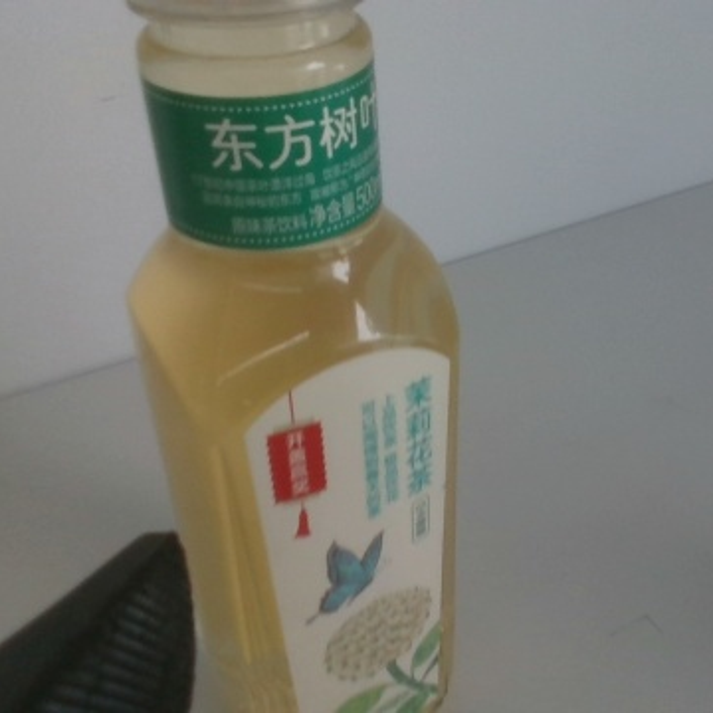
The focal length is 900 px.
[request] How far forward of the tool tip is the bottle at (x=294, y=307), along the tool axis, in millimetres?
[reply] 53
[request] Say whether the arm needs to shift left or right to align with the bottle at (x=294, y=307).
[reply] left
